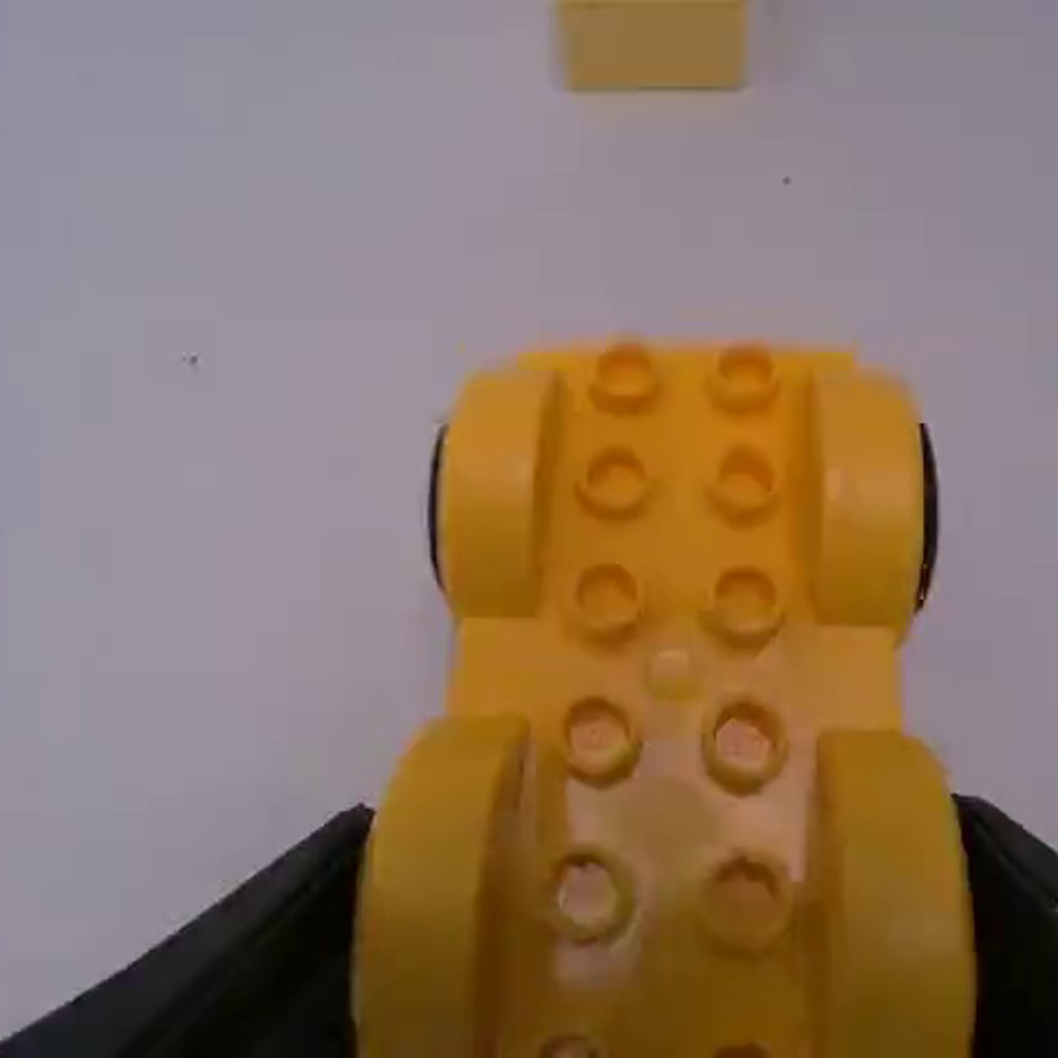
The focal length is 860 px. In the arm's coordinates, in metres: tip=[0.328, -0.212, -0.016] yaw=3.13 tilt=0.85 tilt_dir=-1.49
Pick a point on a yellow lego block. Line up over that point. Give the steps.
Yellow lego block: at (613, 42)
Going straight down, the gripper lands at: (664, 849)
Gap right in the picture ≈ -0.009 m
Gap up in the picture ≈ 0.133 m
Picture right, in the arm's axes = (cos(yaw), sin(yaw)) = (cos(3.13), sin(3.13)) = (-1.000, 0.012)
Picture up, in the arm's axes = (-sin(yaw), cos(yaw)) = (-0.012, -1.000)
Move = gap right × picture right + gap up × picture up = -0.009 × (-1.000, 0.012) + 0.133 × (-0.012, -1.000) = (0.007, -0.133) m
Goal = tip + move = (0.328, -0.212) + (0.007, -0.133) = (0.335, -0.345) m
Distance to move = √(0.007² + (-0.133)²) = 0.133 m
Lined up to begin with (within 0.02 m)? 0.133 ≥ 0.02, so no
